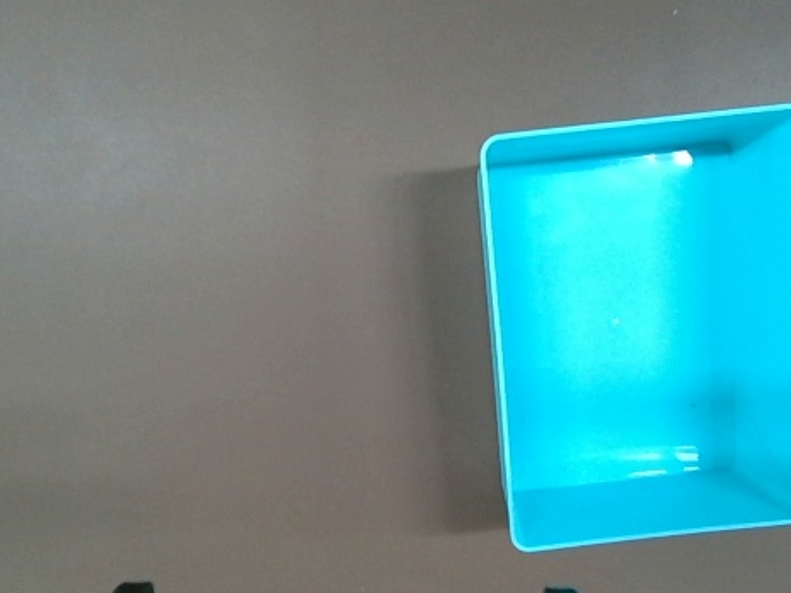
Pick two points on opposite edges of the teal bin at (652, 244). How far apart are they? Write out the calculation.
Real size ~ 32.7 cm
Edge pixels: (644, 119), (678, 533)
Apparent size = sqrt((678 - 644)**2 + (533 - 119)**2) = 415 px
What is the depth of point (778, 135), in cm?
51.0
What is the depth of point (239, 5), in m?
0.549
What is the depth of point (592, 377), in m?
0.609
